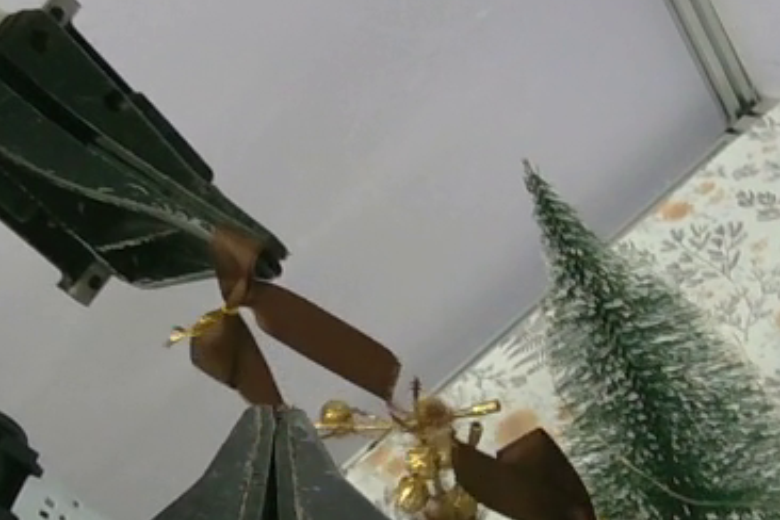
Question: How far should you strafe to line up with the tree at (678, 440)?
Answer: 157 mm to the right.

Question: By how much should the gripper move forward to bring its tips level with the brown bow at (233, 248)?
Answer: Around 114 mm.

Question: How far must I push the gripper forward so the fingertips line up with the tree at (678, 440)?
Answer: Around 90 mm.

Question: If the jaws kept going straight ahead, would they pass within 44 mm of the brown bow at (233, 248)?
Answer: No.

